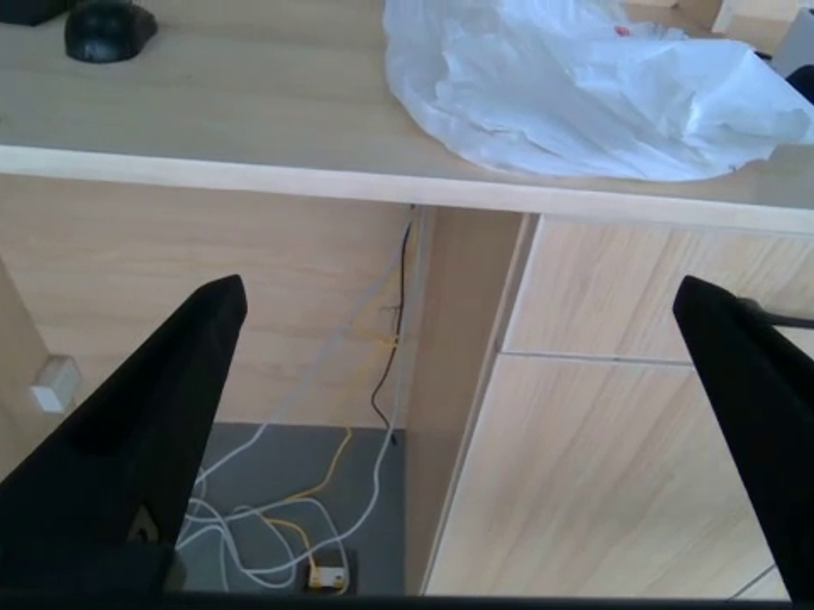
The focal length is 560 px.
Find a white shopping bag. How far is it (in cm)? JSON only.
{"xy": [594, 85], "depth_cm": 27.0}
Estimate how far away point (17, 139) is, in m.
0.313
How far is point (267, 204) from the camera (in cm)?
83.7
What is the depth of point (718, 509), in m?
0.598
